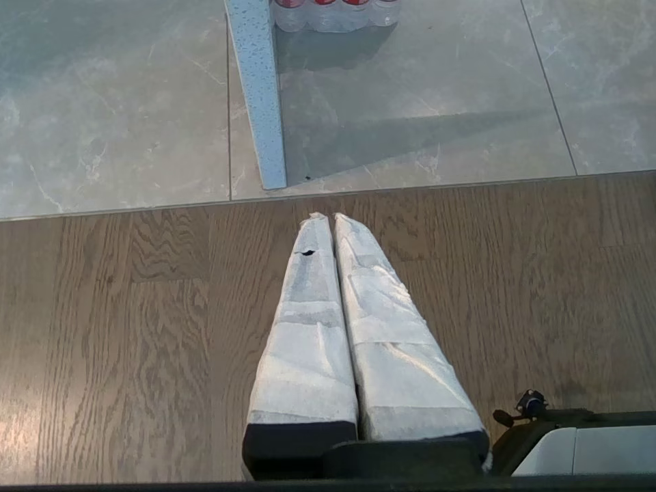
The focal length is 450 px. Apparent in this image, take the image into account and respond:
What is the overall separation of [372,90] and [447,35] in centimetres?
20.9

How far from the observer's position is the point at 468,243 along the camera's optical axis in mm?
773

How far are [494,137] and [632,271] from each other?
0.320m

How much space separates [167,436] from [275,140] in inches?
18.31

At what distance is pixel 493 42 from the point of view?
3.044 ft

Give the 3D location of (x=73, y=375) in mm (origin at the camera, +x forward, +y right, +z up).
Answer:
(658, -398, -203)

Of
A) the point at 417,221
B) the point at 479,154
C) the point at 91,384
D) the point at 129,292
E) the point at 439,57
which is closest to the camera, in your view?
the point at 91,384

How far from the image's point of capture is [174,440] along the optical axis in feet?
2.089

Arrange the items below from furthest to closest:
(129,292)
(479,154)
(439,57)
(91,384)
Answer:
(439,57), (479,154), (129,292), (91,384)

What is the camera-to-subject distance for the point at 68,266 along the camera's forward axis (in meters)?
0.717

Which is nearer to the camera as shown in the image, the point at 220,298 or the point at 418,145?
the point at 220,298

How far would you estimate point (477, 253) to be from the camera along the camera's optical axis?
2.519 ft

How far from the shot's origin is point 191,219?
75.9 cm

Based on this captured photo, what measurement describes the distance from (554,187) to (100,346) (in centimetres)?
81.5

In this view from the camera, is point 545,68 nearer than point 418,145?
No

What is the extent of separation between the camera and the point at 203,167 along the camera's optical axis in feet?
2.615

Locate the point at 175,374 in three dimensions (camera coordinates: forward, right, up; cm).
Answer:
(66.8, -23.8, -20.0)

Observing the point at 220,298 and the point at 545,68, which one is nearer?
the point at 220,298

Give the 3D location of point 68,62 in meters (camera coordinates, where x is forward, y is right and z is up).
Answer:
(0.867, -0.529, 0.374)

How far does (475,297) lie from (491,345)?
0.257ft

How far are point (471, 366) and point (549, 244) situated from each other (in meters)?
0.253

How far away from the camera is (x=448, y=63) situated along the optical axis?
35.64 inches

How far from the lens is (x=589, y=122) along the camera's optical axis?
0.868 meters
